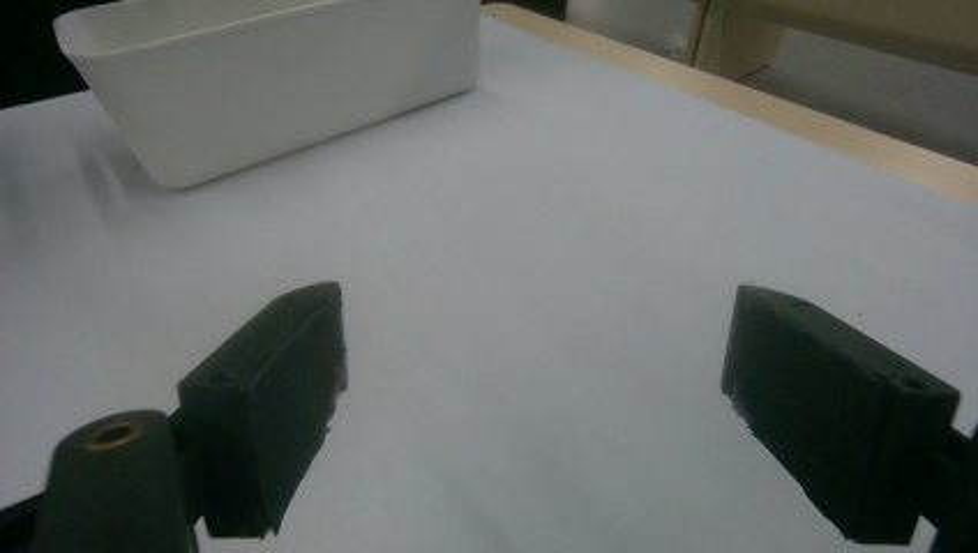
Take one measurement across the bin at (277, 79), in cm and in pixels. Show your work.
Actual span ≈ 24.5 cm
Edge pixels: (95, 94), (457, 94)
Span in pixels = 457 − 95 = 362 px
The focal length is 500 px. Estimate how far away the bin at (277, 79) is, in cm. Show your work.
Distance = focal length × actual span ÷ span in pixels = 500 × 24.5 ÷ 362 = 33.8 cm
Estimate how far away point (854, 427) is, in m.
0.068
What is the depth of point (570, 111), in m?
0.404
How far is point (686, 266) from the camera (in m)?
0.273
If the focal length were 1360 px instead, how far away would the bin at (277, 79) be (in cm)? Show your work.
Distance = focal length × actual span ÷ span in pixels = 1360 × 24.5 ÷ 362 = 92.0 cm
